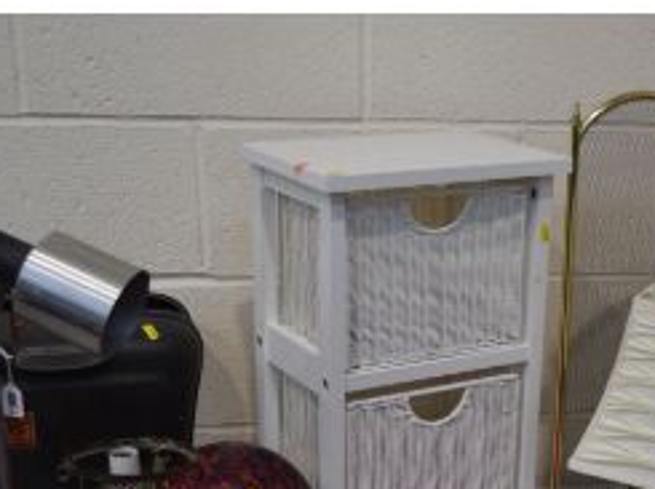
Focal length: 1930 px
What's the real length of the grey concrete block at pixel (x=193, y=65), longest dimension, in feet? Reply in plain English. Roughly 1.5 ft at its longest.
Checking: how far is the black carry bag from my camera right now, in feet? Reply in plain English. Roughly 7.9 ft from the viewpoint.
